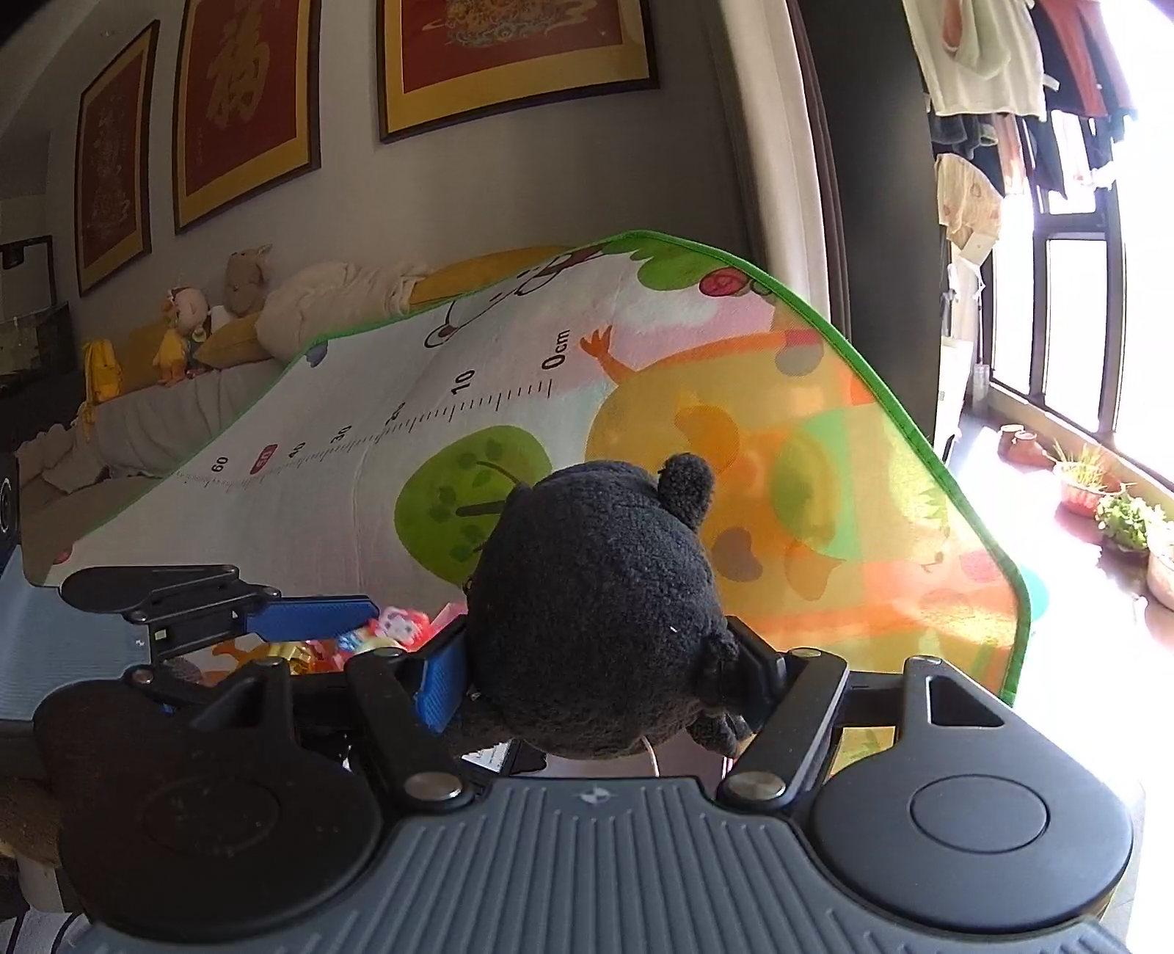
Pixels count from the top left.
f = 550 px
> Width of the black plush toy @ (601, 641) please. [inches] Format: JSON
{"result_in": 2.2}
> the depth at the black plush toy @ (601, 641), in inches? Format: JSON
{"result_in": 4.3}
